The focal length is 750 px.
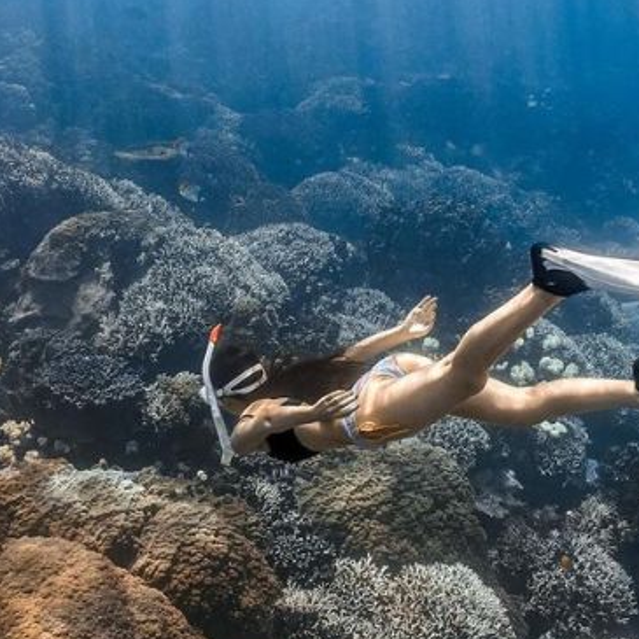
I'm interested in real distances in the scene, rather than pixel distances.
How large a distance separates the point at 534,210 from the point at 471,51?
2755 centimetres

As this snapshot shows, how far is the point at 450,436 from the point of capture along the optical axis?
9.25 metres

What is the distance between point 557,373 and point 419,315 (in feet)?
24.6

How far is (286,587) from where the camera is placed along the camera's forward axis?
6.37 metres

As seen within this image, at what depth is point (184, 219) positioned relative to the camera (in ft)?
47.6

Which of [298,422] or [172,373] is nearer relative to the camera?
[298,422]

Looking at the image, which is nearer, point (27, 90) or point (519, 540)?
point (519, 540)

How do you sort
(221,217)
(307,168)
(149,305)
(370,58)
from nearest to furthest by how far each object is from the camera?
(149,305) → (221,217) → (307,168) → (370,58)

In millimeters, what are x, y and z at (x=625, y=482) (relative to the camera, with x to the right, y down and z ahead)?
(3965, 2106, 9330)

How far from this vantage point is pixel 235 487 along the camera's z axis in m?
7.20

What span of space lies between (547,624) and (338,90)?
92.4 feet

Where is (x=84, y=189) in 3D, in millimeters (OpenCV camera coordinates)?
(-4289, -2372, 14519)

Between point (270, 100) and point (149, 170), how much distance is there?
1333 cm

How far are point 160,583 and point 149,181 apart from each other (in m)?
16.0

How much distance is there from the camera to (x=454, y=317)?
14.6m

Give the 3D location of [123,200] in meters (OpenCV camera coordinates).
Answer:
(-3.78, -2.30, 15.25)

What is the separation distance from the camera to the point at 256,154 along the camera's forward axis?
81.4 feet

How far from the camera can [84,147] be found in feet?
73.1

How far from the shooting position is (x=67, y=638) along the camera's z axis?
171 inches

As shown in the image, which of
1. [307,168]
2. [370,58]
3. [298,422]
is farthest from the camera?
[370,58]

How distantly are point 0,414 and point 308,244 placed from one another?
6.64 meters

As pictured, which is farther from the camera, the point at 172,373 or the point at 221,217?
the point at 221,217

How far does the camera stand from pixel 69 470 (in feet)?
20.9
